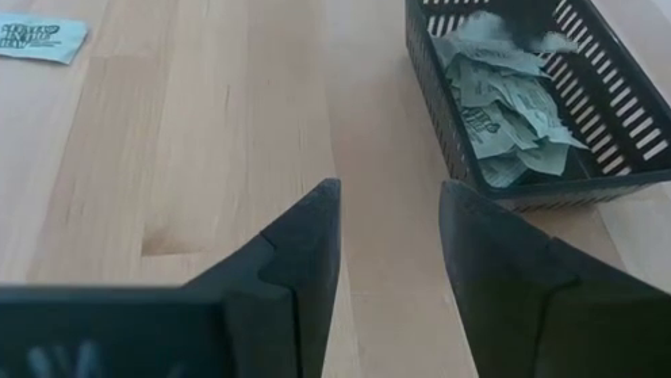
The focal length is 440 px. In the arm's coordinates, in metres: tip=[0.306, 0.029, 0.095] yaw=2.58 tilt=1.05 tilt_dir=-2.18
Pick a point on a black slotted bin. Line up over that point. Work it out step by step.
Black slotted bin: pixel (618, 118)
Where the gripper would land: (357, 330)
Error right in the picture: about 0.140 m
Error up in the picture: about 0.101 m
Picture right, in the arm's axes = (cos(yaw), sin(yaw)) = (cos(2.58), sin(2.58)) = (-0.846, 0.533)
Picture up, in the arm's axes = (-sin(yaw), cos(yaw)) = (-0.533, -0.846)
Move = error right * picture right + error up * picture up = 0.140 * (-0.846, 0.533) + 0.101 * (-0.533, -0.846) = (-0.172, -0.011) m
Goal = tip + move = (0.306, 0.029) + (-0.172, -0.011) = (0.134, 0.018) m
Length of the move = sqrt((-0.172)^2 + (-0.011)^2) = 0.172 m
Already lined up (within 0.02 m)? 0.172 >= 0.02, so no
